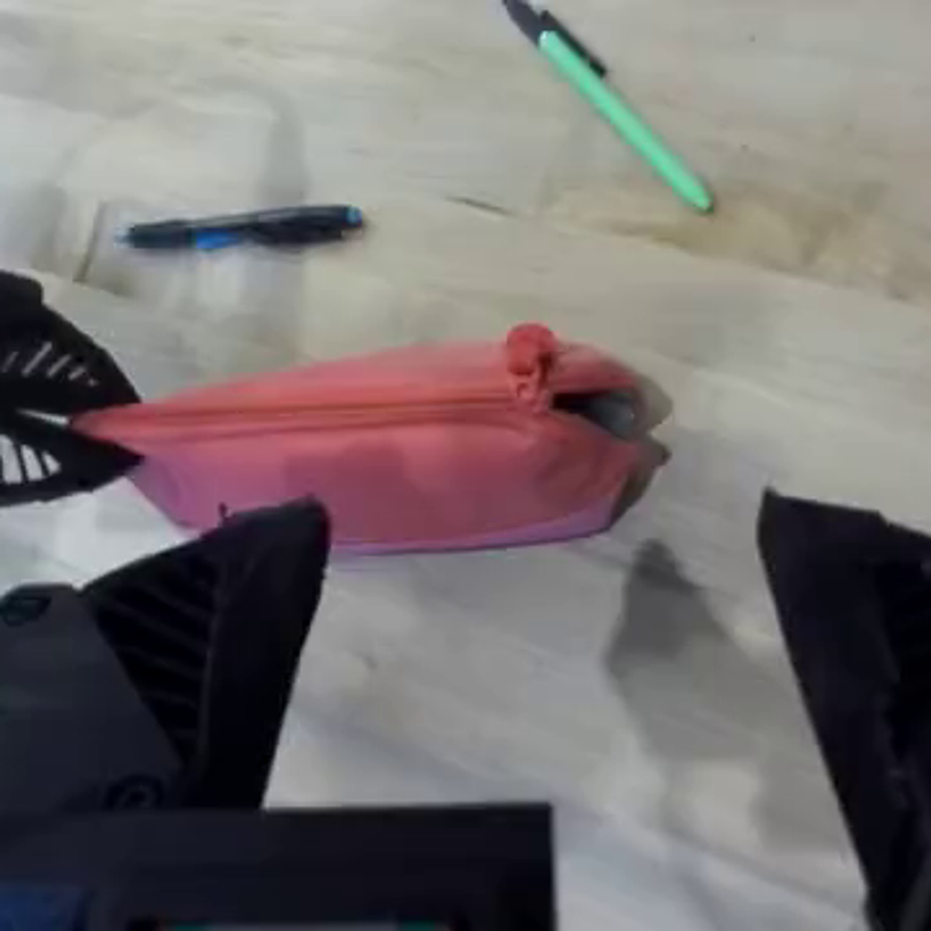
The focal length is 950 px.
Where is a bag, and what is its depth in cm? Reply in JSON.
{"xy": [386, 440], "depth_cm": 33.4}
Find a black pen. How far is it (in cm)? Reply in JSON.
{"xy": [246, 228], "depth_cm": 46.3}
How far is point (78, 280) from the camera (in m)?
0.504
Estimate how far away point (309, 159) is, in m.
0.467
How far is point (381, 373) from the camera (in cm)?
34.1
